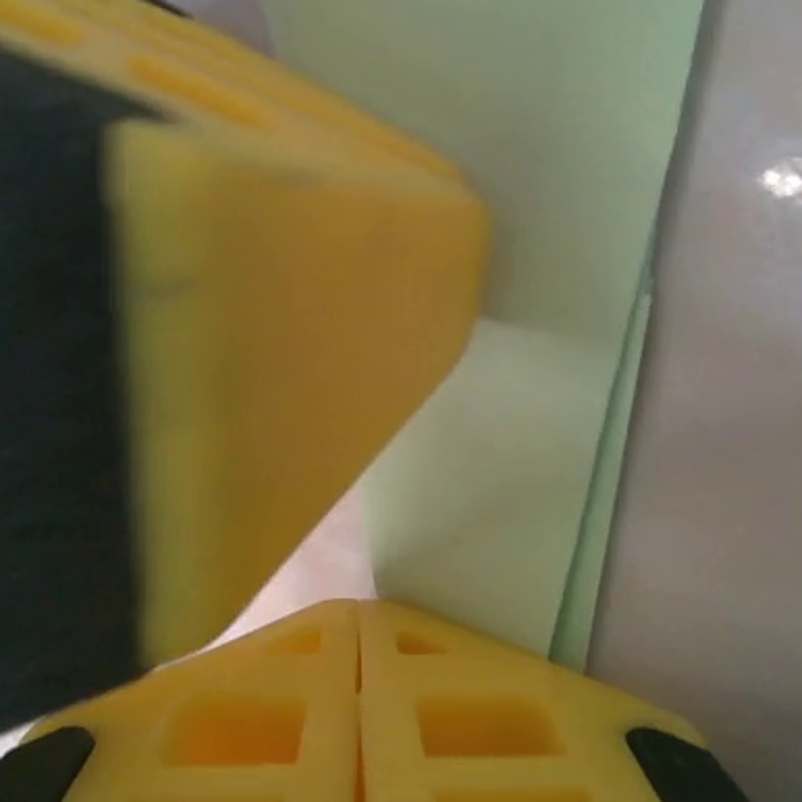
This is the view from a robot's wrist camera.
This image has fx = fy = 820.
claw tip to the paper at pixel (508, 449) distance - 3.2 cm
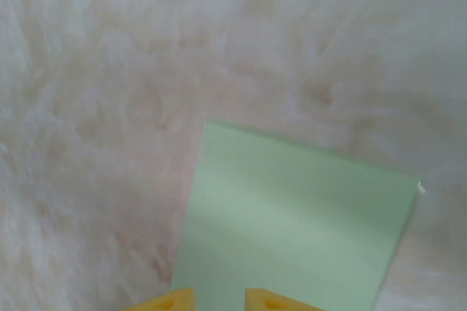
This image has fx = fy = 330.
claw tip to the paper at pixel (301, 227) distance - 5.5 cm
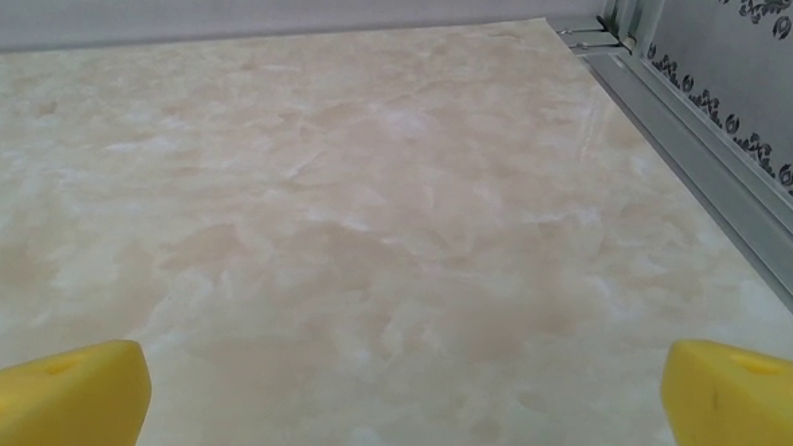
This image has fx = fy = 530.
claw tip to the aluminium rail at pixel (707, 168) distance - 31.5 cm
